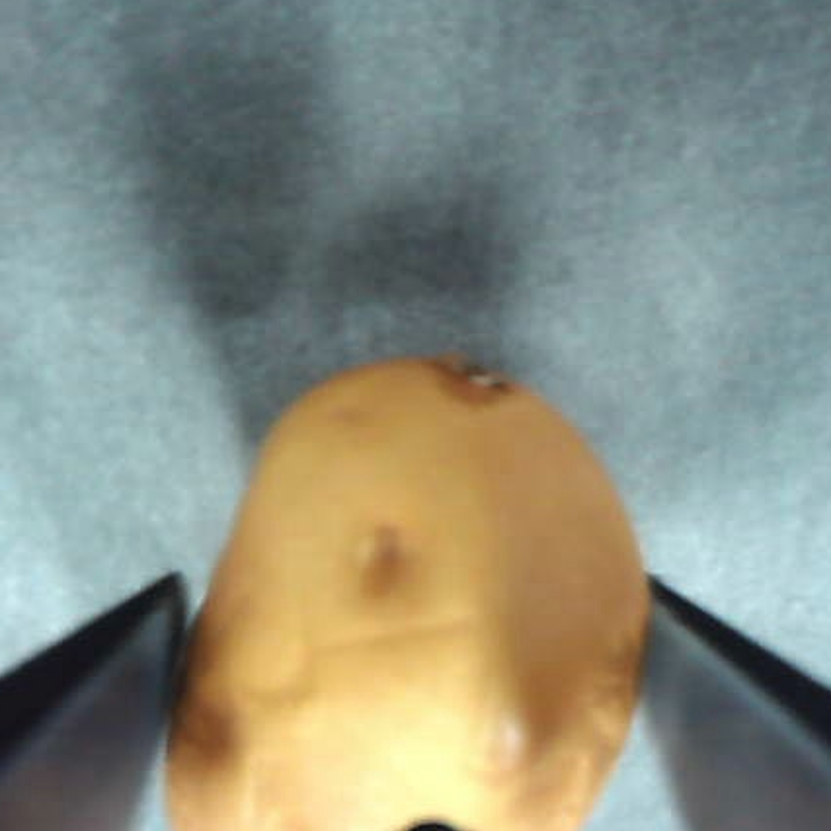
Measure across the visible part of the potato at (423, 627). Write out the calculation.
Physical size ≈ 5.7 cm
Opposite edges: (196, 627), (646, 627)
Size in the image = 646 - 196 = 450 px
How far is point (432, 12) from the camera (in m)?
0.120
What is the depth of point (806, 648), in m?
0.159
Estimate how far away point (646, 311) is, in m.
0.135
